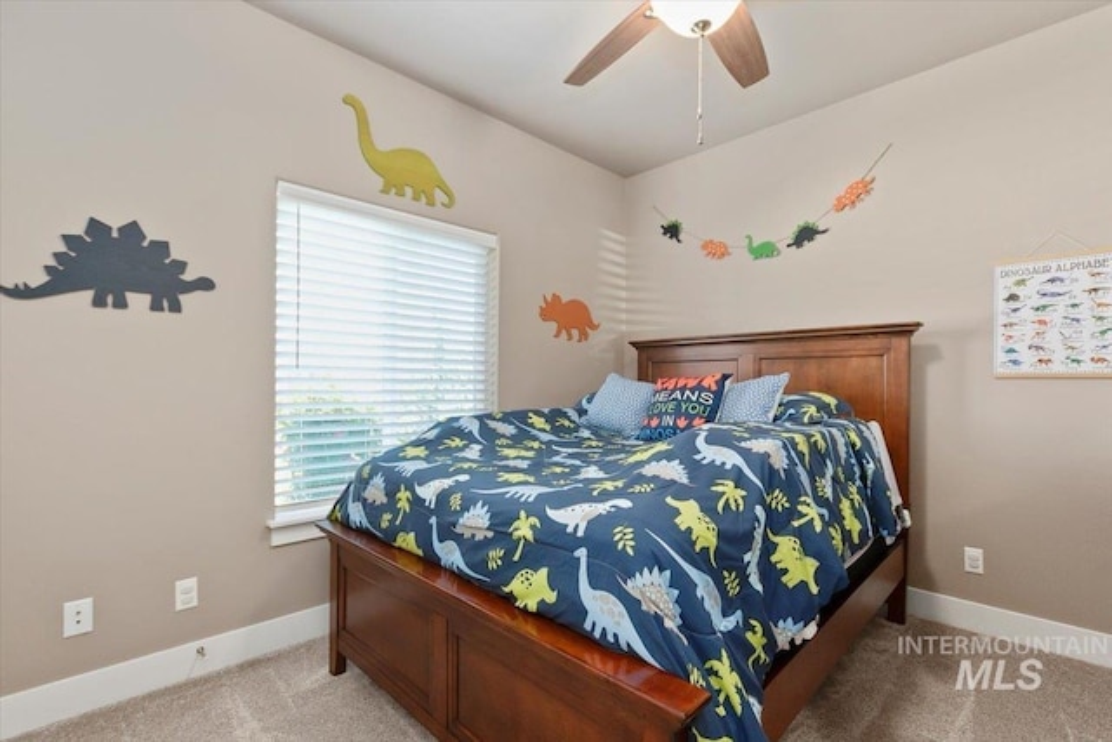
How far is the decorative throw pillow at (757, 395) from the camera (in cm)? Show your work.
Opposite edges: (717, 421), (788, 372)
Physical size ~ 40.2 cm
Size in the image = sqrt((788 - 717)**2 + (421 - 372)**2) = 86 px
Focal length ~ 530 px
Distance = focal length * physical size / size in the image = 530 * 40.2 / 86 = 247.7 cm
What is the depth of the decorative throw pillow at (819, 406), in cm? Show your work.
Opposite edges: (774, 417), (853, 414)
Physical size ~ 36.6 cm
Size in the image = sqrt((853 - 774)**2 + (417 - 414)**2) = 79 px
Distance = focal length * physical size / size in the image = 530 * 36.6 / 79 = 245.5 cm
